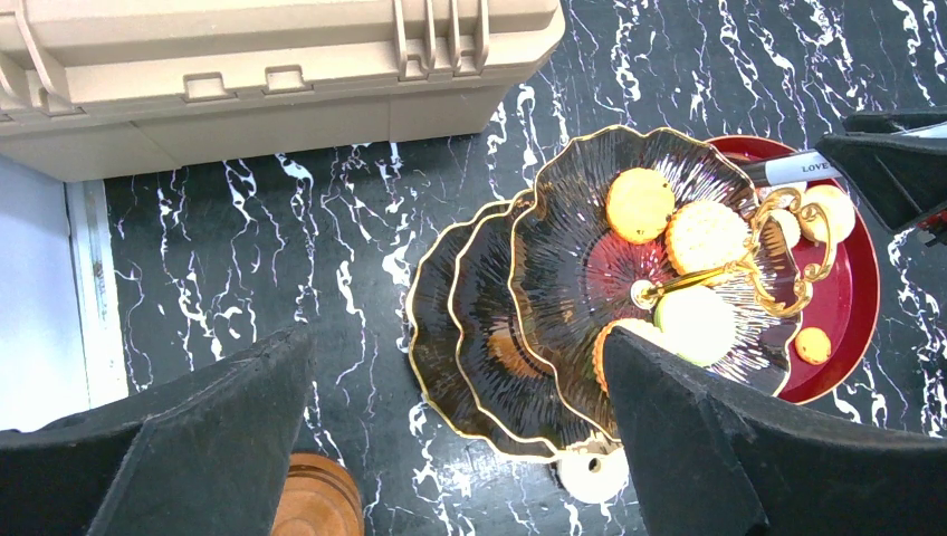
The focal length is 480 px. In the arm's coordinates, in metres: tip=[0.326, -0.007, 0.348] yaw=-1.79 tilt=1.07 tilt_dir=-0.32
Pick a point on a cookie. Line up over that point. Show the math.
Cookie: pixel (639, 206)
Where the gripper would land: (400, 351)
Offset right in the image ≈ 0.117 m
Offset up in the image ≈ 0.074 m
Image right, in the arm's axes = (cos(yaw), sin(yaw)) = (cos(-1.79), sin(-1.79)) = (-0.217, -0.976)
Image up, in the arm's axes = (-sin(yaw), cos(yaw)) = (0.976, -0.217)
Move = offset right × image right + offset up × image up = 0.117 × (-0.217, -0.976) + 0.074 × (0.976, -0.217) = (0.047, -0.130) m
Target = tip + move = (0.326, -0.007) + (0.047, -0.130) = (0.373, -0.137) m
Distance to move = √(0.047² + (-0.130)²) = 0.138 m
Lined up to begin with (within 0.02 m)? 0.138 ≥ 0.02, so no
